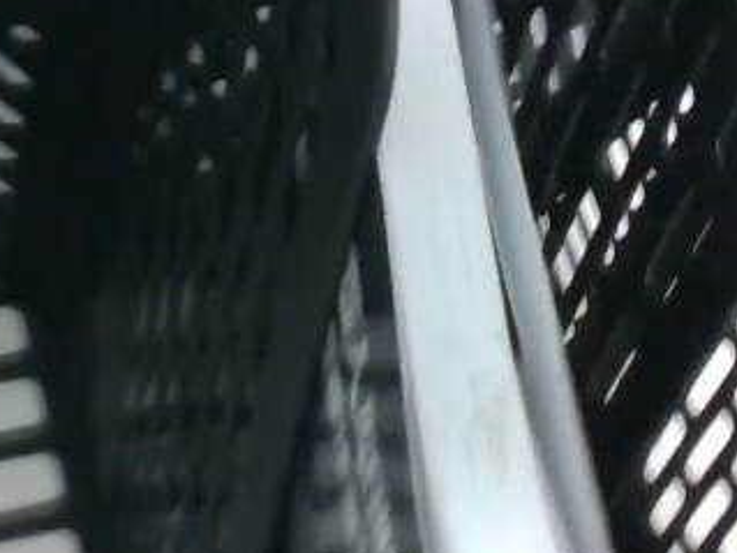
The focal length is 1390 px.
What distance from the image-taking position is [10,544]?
0.428 meters

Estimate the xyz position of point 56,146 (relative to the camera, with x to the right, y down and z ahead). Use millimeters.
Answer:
(-88, -37, 388)

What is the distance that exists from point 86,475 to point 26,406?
0.031m

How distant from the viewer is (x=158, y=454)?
0.362 metres

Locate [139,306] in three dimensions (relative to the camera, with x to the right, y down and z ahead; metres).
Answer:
(-0.058, 0.008, 0.351)

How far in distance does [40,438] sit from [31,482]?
0.015m

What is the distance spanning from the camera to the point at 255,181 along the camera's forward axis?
0.264 m

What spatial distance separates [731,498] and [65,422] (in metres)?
0.207

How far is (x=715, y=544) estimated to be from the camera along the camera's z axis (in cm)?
42.5

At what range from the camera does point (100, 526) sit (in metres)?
0.438

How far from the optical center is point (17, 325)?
458mm

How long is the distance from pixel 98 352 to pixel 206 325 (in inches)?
4.33

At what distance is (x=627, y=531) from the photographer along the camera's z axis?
1.465ft

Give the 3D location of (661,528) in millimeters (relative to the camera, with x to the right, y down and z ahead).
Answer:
(90, 78, 438)

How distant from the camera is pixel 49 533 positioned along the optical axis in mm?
433

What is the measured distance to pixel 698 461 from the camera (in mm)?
420
